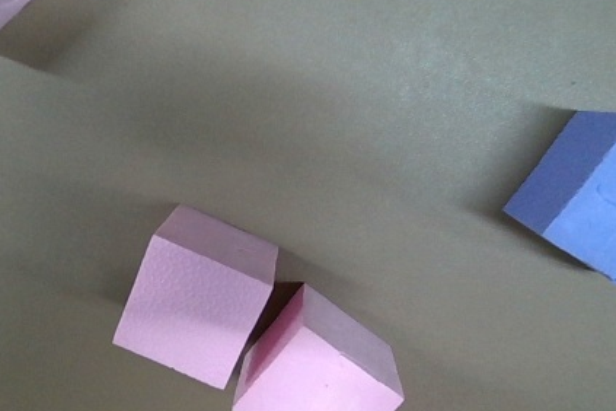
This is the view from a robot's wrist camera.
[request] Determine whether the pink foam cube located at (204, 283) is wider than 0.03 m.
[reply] Yes.
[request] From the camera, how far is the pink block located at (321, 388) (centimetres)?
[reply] 26.8 cm.
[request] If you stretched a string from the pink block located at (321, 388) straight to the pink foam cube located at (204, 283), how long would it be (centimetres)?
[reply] 7.5 cm.
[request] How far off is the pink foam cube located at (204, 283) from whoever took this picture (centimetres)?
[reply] 25.6 cm.
